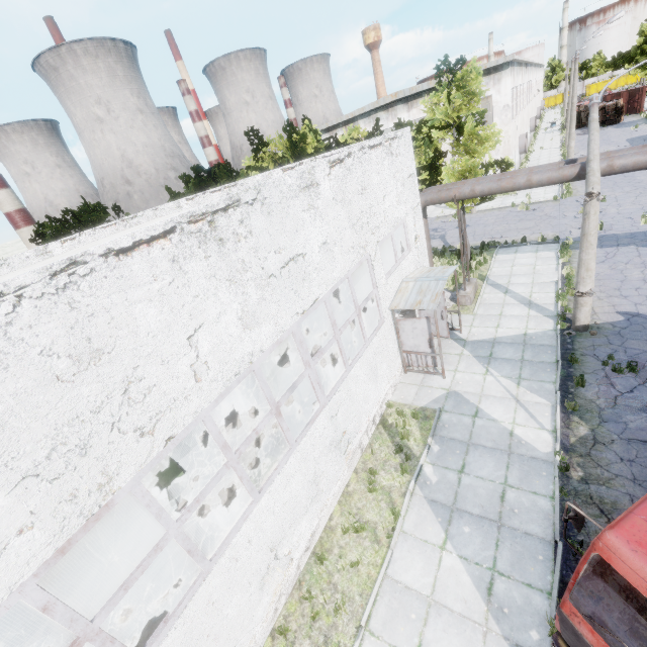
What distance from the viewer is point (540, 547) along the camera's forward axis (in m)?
6.71

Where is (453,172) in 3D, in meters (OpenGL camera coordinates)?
(6.09, 7.08, -15.16)

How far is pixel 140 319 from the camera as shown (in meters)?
4.37

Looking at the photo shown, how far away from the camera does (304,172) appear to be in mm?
7109

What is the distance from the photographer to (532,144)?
46.3 meters

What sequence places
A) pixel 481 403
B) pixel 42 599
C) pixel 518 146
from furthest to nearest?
pixel 518 146 > pixel 481 403 > pixel 42 599

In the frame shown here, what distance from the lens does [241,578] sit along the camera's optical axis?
19.9ft

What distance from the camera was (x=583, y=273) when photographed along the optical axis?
10.9 metres

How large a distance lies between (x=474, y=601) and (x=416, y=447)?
3717 mm

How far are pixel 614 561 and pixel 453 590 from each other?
13.3 ft

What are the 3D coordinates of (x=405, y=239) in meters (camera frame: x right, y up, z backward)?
(3.15, 3.23, -12.38)

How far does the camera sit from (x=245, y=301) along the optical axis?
19.2ft

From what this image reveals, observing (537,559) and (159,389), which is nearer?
(159,389)

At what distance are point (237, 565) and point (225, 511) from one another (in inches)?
150

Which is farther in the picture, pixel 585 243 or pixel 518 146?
pixel 518 146

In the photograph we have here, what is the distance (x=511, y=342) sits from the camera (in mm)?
12312

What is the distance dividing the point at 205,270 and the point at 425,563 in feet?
24.7

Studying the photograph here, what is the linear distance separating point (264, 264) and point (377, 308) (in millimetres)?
5334

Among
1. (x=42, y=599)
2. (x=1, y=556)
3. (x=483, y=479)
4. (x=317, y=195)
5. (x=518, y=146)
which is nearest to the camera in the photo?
(x=1, y=556)

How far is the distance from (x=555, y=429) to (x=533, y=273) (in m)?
9.99

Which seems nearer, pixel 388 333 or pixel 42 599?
pixel 42 599

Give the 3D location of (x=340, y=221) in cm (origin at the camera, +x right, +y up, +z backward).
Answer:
(43, 263, -837)

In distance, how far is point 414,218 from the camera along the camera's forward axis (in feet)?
42.2
